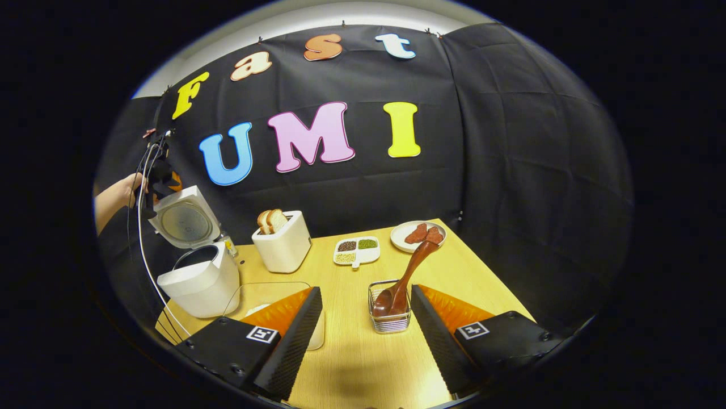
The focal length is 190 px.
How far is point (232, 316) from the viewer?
320mm

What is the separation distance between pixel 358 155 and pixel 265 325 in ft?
2.58

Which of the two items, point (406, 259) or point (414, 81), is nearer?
point (406, 259)

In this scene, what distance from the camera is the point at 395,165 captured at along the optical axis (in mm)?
819

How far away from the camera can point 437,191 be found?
0.90 meters

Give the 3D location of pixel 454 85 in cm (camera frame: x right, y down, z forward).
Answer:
(50.5, -79.6, 70.7)

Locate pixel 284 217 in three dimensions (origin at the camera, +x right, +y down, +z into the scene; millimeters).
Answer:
(-284, 32, 599)

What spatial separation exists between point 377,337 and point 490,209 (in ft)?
2.73

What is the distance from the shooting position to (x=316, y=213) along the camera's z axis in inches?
32.82

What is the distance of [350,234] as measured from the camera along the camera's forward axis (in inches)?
29.59

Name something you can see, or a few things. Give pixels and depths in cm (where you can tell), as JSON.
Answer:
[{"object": "cable", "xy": [141, 247]}, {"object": "small chopstick holder", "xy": [389, 318], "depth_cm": 28.0}, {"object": "white toaster", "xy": [283, 244], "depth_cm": 51.1}, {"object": "white rice cooker", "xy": [198, 281]}, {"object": "wooden spoon", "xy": [405, 278], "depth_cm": 30.3}]

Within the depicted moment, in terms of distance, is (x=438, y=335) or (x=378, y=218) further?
(x=378, y=218)

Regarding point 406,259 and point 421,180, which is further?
point 421,180

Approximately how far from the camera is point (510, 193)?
2.088ft

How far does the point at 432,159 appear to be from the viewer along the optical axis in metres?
0.84

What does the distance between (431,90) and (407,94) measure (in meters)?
0.15

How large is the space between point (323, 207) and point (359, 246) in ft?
0.99

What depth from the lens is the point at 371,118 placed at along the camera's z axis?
72.9cm
